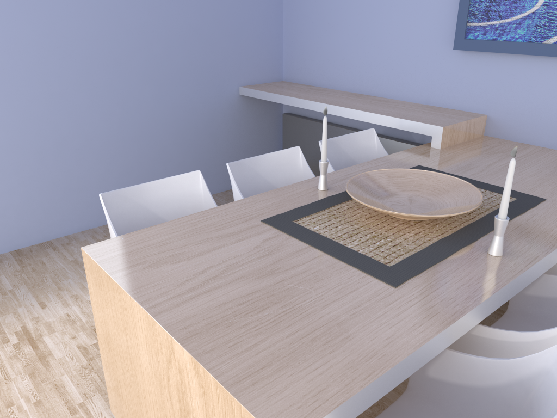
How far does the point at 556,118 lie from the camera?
254cm

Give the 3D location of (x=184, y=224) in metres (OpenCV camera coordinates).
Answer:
(-0.34, 0.06, 1.72)

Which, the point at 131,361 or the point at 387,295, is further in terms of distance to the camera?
the point at 131,361

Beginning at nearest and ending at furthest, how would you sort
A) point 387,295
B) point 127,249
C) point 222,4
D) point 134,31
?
point 387,295 → point 127,249 → point 134,31 → point 222,4

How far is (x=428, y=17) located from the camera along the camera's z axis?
2.95 metres

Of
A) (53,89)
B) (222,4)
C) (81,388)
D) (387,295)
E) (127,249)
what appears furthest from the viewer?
(222,4)

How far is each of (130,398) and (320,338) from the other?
2.57 ft

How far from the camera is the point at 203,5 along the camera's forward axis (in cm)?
342

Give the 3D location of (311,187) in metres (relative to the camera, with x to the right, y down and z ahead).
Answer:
(0.14, -0.09, 2.06)

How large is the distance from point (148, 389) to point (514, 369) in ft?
3.21

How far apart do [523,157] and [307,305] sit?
1.76 meters

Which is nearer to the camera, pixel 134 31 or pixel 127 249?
pixel 127 249

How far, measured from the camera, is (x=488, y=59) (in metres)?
2.73

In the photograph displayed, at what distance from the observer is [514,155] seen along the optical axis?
1381mm

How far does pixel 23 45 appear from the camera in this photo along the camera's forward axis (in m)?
2.78

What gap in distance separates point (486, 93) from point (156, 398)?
243 cm

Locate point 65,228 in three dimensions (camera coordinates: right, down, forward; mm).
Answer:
(-1440, 134, 3254)

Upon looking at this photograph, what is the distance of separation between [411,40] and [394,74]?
0.25 meters

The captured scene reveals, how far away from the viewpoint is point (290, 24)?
12.7 feet

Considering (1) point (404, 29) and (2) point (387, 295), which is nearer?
(2) point (387, 295)

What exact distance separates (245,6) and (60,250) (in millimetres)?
2200

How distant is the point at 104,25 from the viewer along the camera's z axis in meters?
3.03

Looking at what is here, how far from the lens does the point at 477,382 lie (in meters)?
1.23
